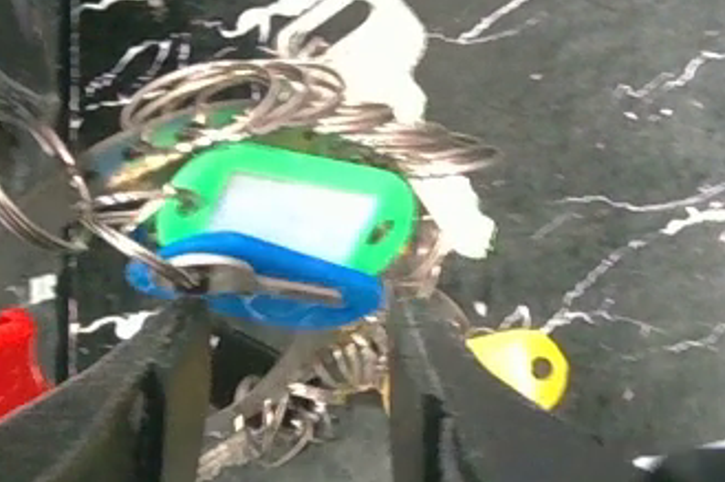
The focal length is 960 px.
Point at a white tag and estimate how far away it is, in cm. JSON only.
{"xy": [377, 51], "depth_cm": 29.5}
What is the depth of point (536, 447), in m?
0.08
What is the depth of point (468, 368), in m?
0.11
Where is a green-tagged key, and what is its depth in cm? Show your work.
Pixel: (318, 205)
Opposite edges: (281, 244), (294, 152)
Apparent size = sqrt((294 - 281)^2 + (244 - 152)^2) = 93 px
Physical size ≈ 1.4 cm
Distance from the camera = focal length * physical size / apparent size = 960 * 1.4 / 93 = 14.5 cm
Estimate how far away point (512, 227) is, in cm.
26.2
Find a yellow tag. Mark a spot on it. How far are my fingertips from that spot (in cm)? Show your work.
Where the fingertips would meet: at (292, 316), depth ≈ 14.9 cm
Yellow tag: at (518, 353), depth ≈ 24.6 cm
Ahead = object depth - fingertip depth = 24.6 - 14.9 = 9.7 cm
Right of the fingertips ≈ 5.3 cm
Down from the fingertips ≈ 2.1 cm
Straight-line distance = sqrt(ahead^2 + right^2 + down^2) = sqrt(9.7^2 + 5.3^2 + 2.1^2) = 11.3 cm
